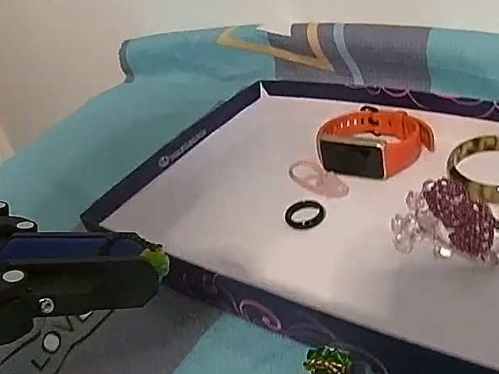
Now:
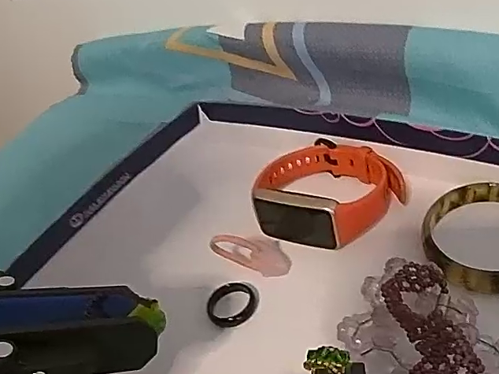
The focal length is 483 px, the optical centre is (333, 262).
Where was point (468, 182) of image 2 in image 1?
[480, 134]
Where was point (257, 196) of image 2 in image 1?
[322, 139]
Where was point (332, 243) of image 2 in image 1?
[380, 174]
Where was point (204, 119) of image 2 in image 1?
[264, 93]
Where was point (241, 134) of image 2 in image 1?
[296, 104]
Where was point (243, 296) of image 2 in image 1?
[313, 209]
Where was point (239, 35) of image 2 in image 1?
[286, 32]
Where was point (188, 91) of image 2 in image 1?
[236, 80]
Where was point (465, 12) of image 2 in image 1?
[474, 16]
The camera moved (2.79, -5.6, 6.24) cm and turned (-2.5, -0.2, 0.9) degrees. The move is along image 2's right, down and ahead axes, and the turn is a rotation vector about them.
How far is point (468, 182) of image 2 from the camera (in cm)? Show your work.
Same point in image 1: (480, 134)
Lens distortion: too large to triangulate
Depth by eye ≈ 22.4 cm
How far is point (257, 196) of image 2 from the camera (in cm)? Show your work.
Same point in image 1: (322, 139)
Lens distortion: small
Without the rotation = (322, 139) rotated by (2.5, 0.2, -0.9) degrees = (321, 116)
Disparity in y = 116 - 196 = -80 px
Pixels from centre = 116 - 262 = -146 px
Depth = (focal length × move down - pixels from centre × move ahead) / disparity = (483 × (-5.6) - (-146) × 6.24) / (-80) = (-2704.8 - (-911.04)) / (-80) = -1793.76 / (-80) = 22.4 cm
